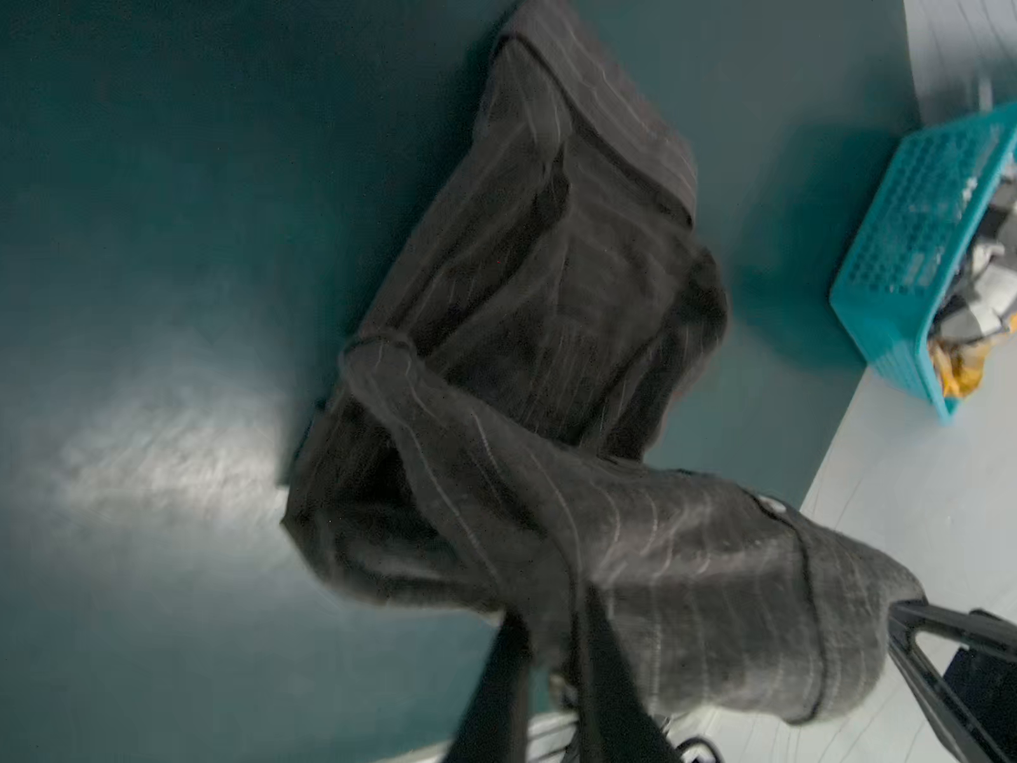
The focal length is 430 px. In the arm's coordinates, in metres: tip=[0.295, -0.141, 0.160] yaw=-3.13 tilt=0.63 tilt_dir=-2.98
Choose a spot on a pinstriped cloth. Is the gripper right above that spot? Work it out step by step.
Pinstriped cloth: pixel (581, 345)
Spot straight below the gripper: (365, 390)
Gap right in the picture ≈ 0.128 m
Gap up in the picture ≈ 0.000 m
Picture right, in the arm's axes = (cos(yaw), sin(yaw)) = (cos(-3.13), sin(-3.13)) = (-1.000, -0.012)
Picture up, in the arm's axes = (-sin(yaw), cos(yaw)) = (0.012, -1.000)
Move = gap right × picture right + gap up × picture up = 0.128 × (-1.000, -0.012) + 0.000 × (0.012, -1.000) = (-0.128, -0.002) m
Target = tip + move = (0.295, -0.141) + (-0.128, -0.002) = (0.167, -0.143) m
Length of the move = √((-0.128)² + (-0.002)²) = 0.128 m
Lined up (within 0.02 m)? 0.128 ≥ 0.02, so no
